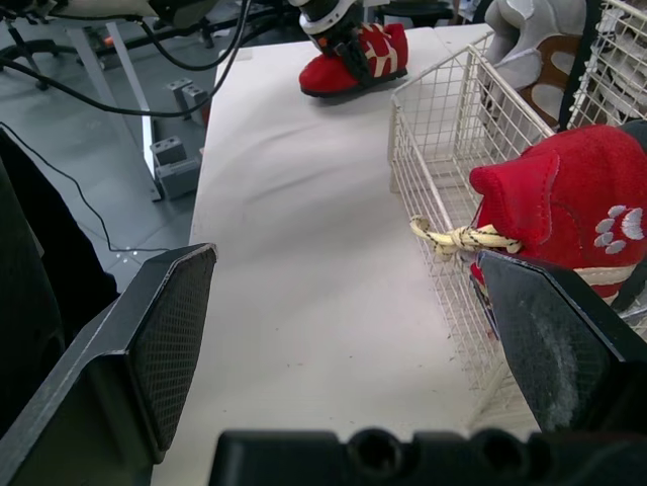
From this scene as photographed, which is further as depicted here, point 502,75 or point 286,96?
point 286,96

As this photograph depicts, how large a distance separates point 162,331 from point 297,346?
23.3cm

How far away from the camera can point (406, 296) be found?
1.027 ft

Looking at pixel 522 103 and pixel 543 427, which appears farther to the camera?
pixel 522 103

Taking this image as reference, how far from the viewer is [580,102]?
0.285 meters

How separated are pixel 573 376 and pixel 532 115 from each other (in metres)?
0.224

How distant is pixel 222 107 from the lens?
1.807 ft

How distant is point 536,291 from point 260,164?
0.406 m

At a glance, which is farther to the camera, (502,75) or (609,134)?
(502,75)

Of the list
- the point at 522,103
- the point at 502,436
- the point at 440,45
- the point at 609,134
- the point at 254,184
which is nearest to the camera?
the point at 502,436

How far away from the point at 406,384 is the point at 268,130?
358 mm

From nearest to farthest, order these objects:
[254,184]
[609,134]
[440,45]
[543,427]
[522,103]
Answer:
[543,427] → [609,134] → [522,103] → [254,184] → [440,45]

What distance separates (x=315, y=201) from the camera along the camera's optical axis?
40.1 cm

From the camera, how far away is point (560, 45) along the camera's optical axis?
0.266 metres

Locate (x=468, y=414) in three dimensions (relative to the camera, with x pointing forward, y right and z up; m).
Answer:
(0.247, 0.093, -0.110)

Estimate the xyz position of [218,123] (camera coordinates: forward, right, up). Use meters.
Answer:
(0.524, -0.138, 0.157)

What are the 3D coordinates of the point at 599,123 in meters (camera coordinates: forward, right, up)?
(0.285, 0.204, 0.086)

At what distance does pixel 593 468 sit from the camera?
43 mm

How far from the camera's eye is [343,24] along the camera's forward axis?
1.501ft

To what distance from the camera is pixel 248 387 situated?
275 millimetres

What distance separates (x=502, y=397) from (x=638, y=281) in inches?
4.90

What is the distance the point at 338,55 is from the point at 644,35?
324 mm

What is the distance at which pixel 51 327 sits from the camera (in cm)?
24.0
